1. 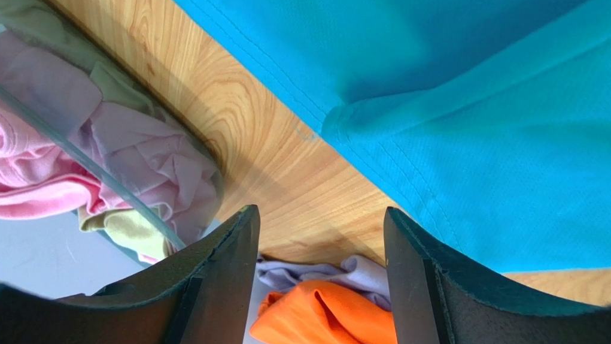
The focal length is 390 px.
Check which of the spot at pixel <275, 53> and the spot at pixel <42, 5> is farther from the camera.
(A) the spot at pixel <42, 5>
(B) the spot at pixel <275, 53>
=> (A) the spot at pixel <42, 5>
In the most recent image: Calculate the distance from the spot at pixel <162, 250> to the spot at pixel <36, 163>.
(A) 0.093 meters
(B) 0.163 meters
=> (A) 0.093 meters
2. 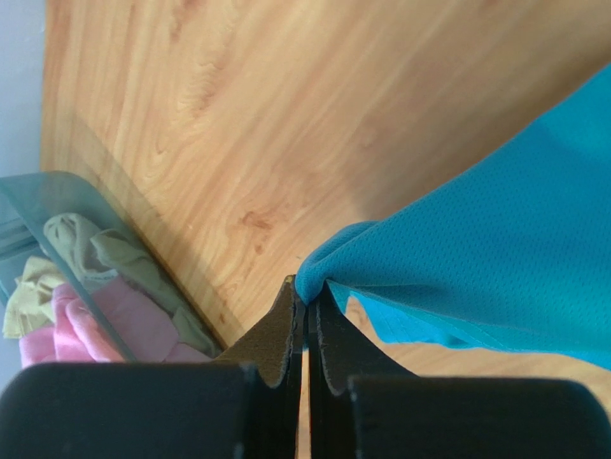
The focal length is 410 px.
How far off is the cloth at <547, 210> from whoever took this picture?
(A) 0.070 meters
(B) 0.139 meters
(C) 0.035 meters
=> (B) 0.139 meters
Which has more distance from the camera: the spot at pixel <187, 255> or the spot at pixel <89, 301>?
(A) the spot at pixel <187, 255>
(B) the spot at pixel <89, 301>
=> (A) the spot at pixel <187, 255>
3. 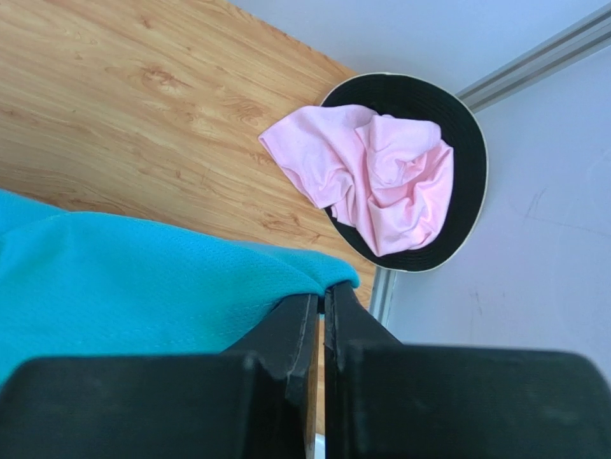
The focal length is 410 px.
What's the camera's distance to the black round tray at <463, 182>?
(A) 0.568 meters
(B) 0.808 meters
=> (A) 0.568 meters
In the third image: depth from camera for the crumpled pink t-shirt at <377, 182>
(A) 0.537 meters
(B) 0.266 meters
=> (A) 0.537 meters
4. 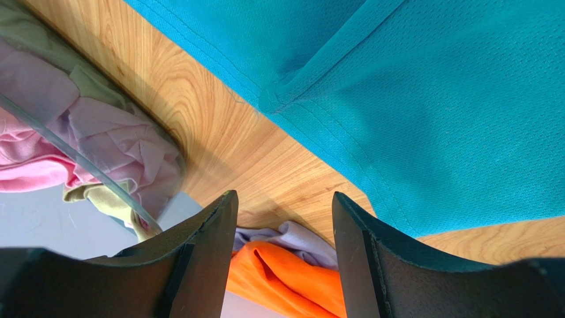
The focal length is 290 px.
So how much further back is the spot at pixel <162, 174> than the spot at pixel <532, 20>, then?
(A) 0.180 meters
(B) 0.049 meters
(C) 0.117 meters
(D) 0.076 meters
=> (A) 0.180 meters
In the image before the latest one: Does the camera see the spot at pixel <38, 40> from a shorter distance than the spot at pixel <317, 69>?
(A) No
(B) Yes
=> (B) Yes
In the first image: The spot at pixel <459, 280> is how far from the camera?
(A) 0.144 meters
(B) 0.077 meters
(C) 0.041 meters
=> (B) 0.077 meters
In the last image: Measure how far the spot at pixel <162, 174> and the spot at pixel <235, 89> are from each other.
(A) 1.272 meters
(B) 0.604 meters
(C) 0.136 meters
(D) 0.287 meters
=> (C) 0.136 meters
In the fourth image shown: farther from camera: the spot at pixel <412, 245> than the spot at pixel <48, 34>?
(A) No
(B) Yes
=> (A) No
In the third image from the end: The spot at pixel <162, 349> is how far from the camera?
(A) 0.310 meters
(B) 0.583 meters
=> (A) 0.310 meters
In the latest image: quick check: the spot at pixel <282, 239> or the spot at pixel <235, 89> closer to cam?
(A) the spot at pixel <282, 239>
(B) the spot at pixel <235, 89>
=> (B) the spot at pixel <235, 89>
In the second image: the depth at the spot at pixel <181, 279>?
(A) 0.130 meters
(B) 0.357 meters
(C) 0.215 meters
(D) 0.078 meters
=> (B) 0.357 meters
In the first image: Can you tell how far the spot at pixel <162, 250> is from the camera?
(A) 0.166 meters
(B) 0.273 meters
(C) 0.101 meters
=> (B) 0.273 meters
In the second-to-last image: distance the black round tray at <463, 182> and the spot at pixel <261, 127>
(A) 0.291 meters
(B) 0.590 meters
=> (A) 0.291 meters
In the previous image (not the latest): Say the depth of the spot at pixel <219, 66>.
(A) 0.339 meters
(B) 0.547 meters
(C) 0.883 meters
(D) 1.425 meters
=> (B) 0.547 meters
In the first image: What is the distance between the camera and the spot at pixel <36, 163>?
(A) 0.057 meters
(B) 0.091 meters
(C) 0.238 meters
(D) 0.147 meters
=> (C) 0.238 meters
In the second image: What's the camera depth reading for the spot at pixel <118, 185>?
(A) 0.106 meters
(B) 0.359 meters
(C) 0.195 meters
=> (B) 0.359 meters
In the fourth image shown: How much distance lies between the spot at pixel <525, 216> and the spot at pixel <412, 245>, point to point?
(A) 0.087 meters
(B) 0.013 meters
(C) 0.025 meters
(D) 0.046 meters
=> (A) 0.087 meters
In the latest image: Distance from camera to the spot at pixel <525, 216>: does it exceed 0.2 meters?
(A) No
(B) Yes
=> (A) No
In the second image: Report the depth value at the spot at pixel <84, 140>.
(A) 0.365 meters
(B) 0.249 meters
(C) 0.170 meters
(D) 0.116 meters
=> (A) 0.365 meters
